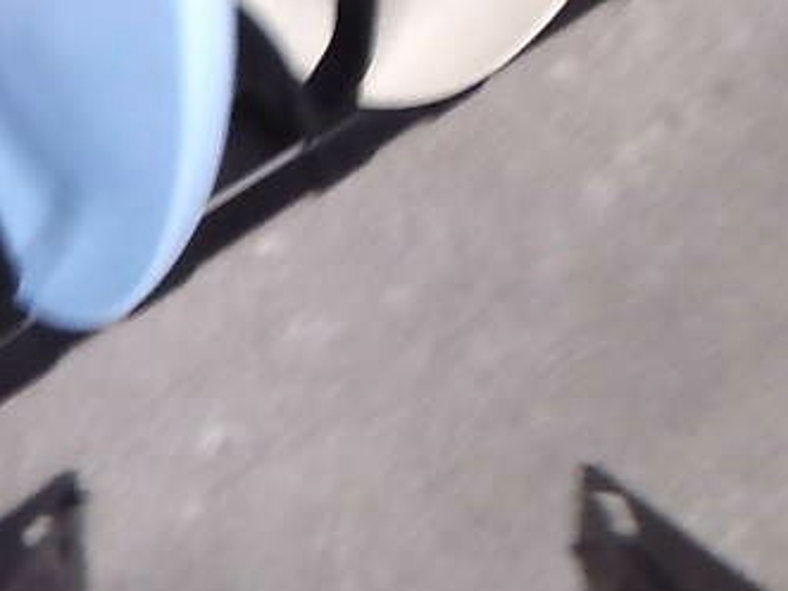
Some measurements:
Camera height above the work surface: 308 millimetres
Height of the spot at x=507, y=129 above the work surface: 0 millimetres
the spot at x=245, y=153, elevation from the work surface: 22 millimetres
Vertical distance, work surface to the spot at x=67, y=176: 38 millimetres
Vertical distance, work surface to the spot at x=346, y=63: 40 millimetres
